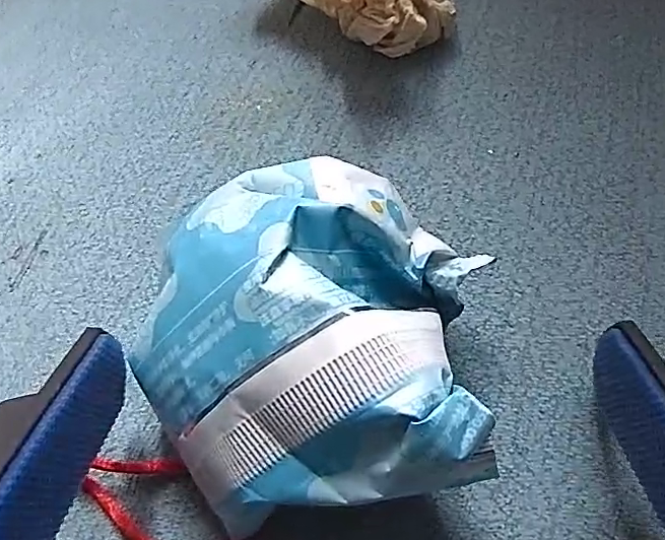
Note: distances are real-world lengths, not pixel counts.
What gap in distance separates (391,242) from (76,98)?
5.22 inches

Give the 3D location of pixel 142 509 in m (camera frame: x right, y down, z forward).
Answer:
(-0.039, 0.051, 0.120)

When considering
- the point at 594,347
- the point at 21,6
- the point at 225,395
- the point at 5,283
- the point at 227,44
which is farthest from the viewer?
the point at 21,6

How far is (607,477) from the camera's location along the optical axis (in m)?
0.11

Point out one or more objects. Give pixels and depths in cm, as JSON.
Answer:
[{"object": "crumpled blue wrapper", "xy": [315, 340], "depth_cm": 9.3}]

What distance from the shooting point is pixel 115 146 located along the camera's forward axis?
6.77 inches

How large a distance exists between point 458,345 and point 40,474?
0.08 metres

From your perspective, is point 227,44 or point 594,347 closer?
point 594,347

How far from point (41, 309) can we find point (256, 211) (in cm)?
7.8

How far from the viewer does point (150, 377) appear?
10.8 cm

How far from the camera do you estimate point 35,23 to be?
0.21m

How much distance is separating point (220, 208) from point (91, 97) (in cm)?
10.6

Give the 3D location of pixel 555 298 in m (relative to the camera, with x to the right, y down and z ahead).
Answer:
(0.048, 0.007, 0.129)

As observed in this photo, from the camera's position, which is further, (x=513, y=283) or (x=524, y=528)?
(x=513, y=283)

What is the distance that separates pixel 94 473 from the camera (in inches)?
4.91

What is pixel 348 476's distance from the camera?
92mm

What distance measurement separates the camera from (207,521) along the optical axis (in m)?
0.12

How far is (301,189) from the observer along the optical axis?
0.11 meters
